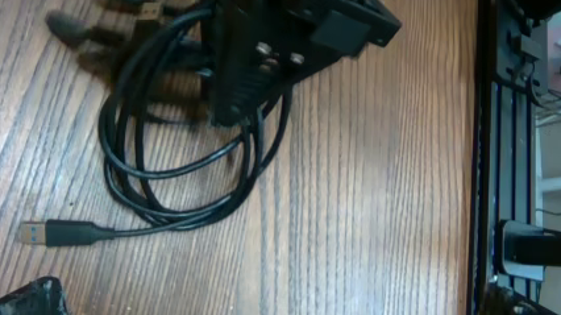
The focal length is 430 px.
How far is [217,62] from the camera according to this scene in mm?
215

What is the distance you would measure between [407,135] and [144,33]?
0.752 feet

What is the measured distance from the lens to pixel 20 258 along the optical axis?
0.24 m

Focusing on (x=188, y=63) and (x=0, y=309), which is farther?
(x=188, y=63)

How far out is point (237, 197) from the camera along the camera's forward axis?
291 millimetres

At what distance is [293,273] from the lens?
0.31 m

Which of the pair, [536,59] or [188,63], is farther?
[536,59]

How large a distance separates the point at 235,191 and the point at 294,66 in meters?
0.11

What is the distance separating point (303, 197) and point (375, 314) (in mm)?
107

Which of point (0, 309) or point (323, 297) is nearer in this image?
point (0, 309)

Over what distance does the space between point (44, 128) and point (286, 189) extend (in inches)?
6.44

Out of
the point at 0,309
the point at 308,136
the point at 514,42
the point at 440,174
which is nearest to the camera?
the point at 0,309

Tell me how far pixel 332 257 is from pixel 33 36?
25.1 centimetres

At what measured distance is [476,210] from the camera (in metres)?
0.38

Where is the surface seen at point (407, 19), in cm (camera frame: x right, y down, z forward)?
(11.8, -12.9, 39.5)

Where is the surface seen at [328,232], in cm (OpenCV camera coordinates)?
(3.6, 5.6, 32.4)

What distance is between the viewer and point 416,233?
1.172 feet

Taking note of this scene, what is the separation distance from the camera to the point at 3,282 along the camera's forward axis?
23.6 cm

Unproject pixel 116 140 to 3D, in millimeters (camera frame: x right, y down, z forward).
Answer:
(-101, -11, 264)

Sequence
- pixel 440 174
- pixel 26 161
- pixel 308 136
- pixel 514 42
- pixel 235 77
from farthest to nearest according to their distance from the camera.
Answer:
pixel 514 42 > pixel 440 174 > pixel 308 136 > pixel 26 161 > pixel 235 77

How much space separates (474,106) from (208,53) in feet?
0.94

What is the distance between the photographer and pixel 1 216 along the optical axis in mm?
241

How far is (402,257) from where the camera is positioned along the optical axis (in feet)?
1.14
